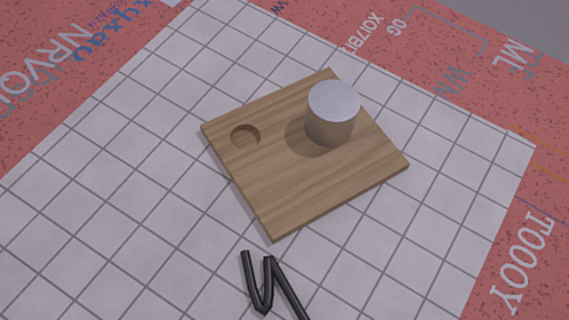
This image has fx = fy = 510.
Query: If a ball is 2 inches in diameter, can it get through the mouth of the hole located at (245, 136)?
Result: no
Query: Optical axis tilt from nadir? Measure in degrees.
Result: 31°
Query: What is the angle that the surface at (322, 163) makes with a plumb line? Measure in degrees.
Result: 90°
